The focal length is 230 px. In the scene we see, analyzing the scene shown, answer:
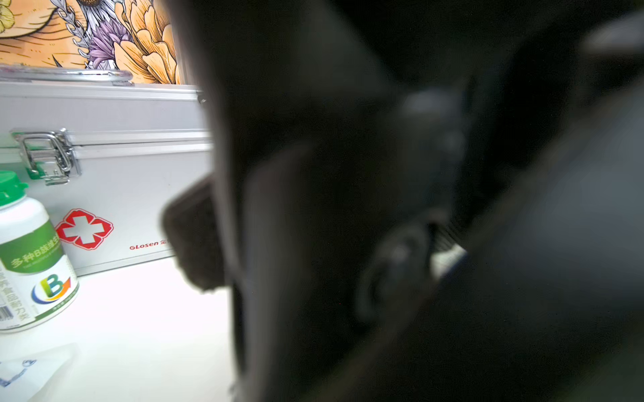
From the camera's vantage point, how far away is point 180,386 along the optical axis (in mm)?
148

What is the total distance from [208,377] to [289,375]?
0.15m

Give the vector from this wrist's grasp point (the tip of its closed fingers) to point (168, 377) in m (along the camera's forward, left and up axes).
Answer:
(0.057, 0.099, -0.065)

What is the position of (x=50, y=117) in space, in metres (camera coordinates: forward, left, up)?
(0.173, 0.204, 0.056)

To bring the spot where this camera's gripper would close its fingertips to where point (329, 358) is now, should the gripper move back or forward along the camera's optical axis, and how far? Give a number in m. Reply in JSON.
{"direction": "back", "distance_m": 0.051}

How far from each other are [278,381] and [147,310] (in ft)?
0.69

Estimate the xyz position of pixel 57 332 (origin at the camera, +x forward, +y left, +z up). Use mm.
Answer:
(175, 200, -100)

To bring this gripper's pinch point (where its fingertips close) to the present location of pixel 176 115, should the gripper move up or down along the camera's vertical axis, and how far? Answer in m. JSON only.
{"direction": "up", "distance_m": 0.118}

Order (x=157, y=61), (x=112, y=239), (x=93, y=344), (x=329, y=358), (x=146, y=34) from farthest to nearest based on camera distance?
(x=157, y=61) > (x=146, y=34) > (x=112, y=239) > (x=93, y=344) > (x=329, y=358)

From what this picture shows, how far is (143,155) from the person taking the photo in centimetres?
20.7

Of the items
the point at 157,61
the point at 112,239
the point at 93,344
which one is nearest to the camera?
the point at 93,344

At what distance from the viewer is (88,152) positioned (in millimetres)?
190

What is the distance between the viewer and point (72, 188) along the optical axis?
19.4cm

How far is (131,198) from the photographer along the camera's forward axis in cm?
21.5

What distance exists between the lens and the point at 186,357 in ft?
0.54

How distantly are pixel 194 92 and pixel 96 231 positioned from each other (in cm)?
15.4

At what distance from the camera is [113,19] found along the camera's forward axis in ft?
1.44

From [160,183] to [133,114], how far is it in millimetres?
61

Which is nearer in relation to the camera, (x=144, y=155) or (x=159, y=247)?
(x=144, y=155)

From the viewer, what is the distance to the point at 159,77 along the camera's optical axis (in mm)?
556

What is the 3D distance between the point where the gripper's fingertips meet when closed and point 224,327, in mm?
127

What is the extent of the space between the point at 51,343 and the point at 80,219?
0.09 m

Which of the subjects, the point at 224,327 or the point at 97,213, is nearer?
the point at 224,327

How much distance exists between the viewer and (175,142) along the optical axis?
21.4cm

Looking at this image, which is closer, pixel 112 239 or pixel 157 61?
pixel 112 239

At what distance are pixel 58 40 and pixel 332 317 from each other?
58.6 centimetres

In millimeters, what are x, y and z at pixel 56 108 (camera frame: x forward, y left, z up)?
(173, 199, 62)
